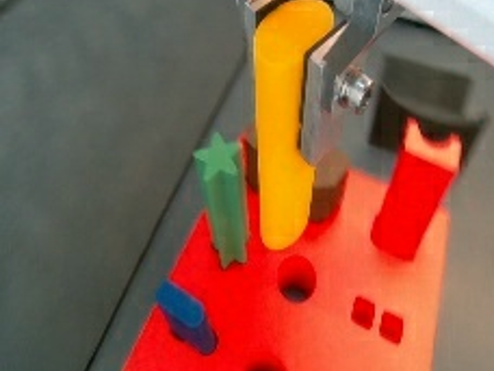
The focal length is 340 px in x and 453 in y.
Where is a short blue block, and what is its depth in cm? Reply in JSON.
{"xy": [187, 320], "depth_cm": 24.3}
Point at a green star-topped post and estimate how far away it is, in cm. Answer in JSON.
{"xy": [219, 163], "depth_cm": 24.3}
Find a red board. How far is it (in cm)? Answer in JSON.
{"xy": [358, 350], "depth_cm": 28.1}
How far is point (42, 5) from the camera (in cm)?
33.6
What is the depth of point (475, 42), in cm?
6.5
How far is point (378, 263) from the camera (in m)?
0.317
